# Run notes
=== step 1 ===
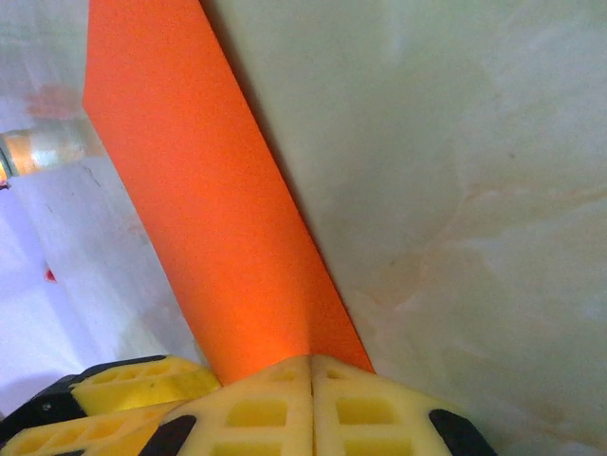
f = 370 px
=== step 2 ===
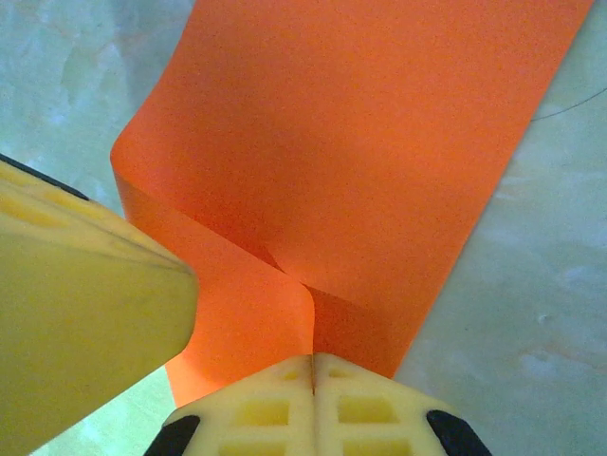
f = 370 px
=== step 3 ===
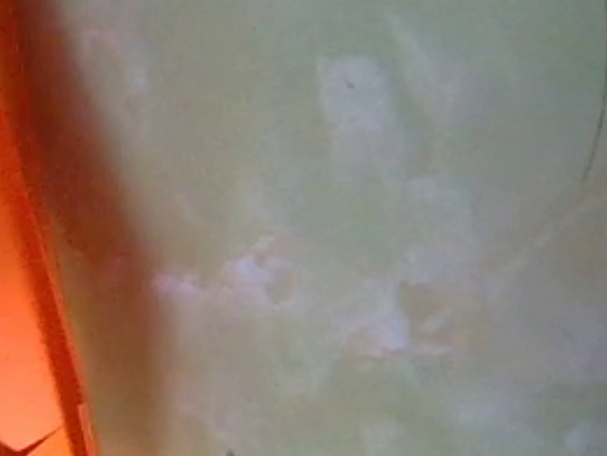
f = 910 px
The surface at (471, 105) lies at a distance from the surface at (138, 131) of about 0.073 meters.
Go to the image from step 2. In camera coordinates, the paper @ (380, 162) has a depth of 0.090 meters.
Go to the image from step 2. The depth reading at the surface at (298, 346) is 0.098 meters.
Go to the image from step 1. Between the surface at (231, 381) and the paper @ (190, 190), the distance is 0.082 meters.
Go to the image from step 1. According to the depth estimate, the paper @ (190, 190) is 0.107 meters from the camera.
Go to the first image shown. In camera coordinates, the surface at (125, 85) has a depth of 0.110 meters.
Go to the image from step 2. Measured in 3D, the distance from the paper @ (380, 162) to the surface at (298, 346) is 0.052 meters.
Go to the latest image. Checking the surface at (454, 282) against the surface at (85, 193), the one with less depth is the surface at (454, 282).
